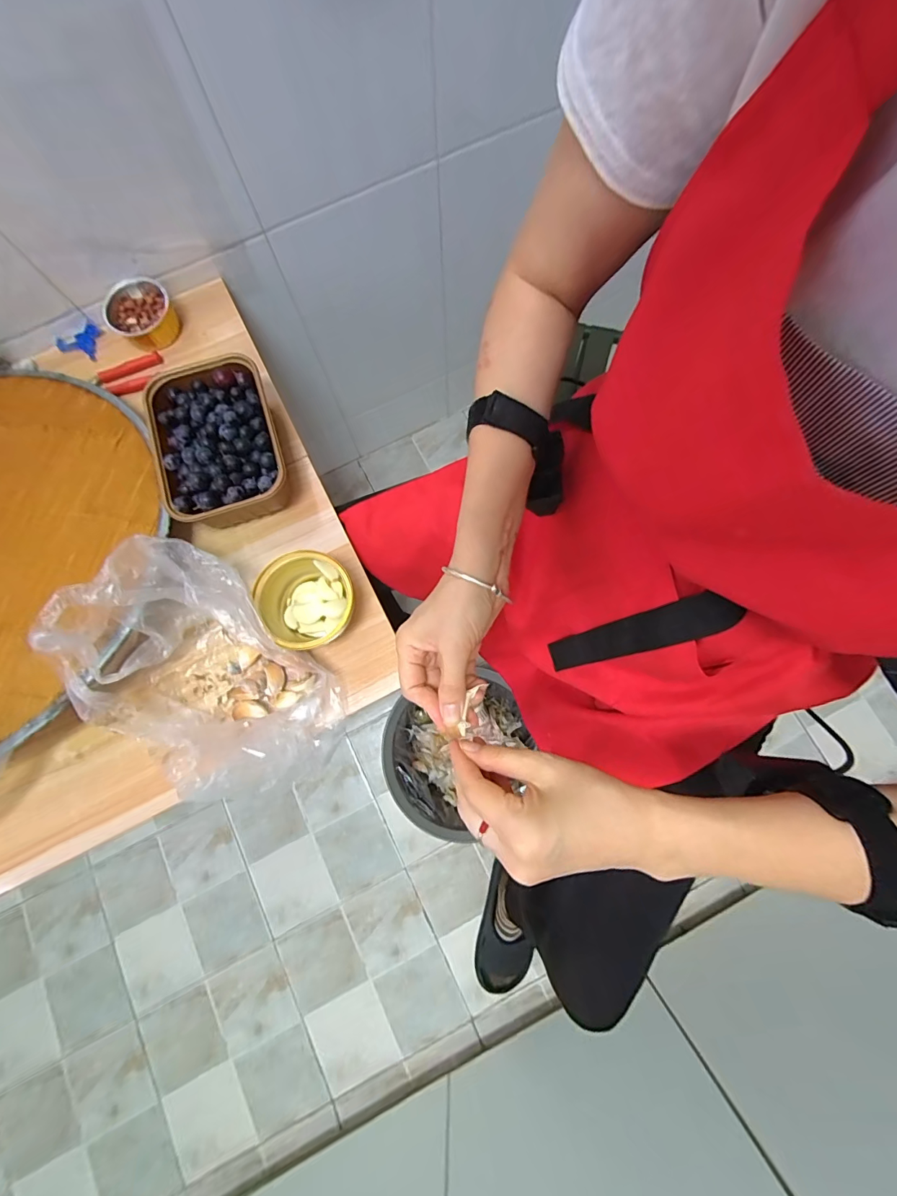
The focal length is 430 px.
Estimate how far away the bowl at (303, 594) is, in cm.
44.8
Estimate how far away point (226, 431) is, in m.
0.44
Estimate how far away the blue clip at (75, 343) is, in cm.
52.9
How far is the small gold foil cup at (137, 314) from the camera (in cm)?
52.1
